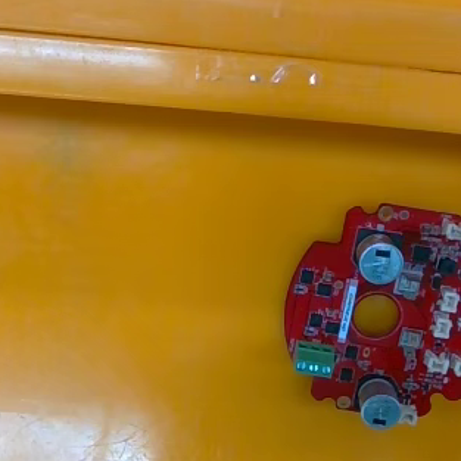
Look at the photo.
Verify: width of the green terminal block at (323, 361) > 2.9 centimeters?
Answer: Nope.
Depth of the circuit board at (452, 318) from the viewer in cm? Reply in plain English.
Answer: It's roughly 23.1 centimeters from the lens.
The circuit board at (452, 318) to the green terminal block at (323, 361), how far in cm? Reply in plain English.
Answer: About 5.5 centimeters apart.
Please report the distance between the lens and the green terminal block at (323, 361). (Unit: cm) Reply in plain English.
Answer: The depth is 23.2 centimeters.
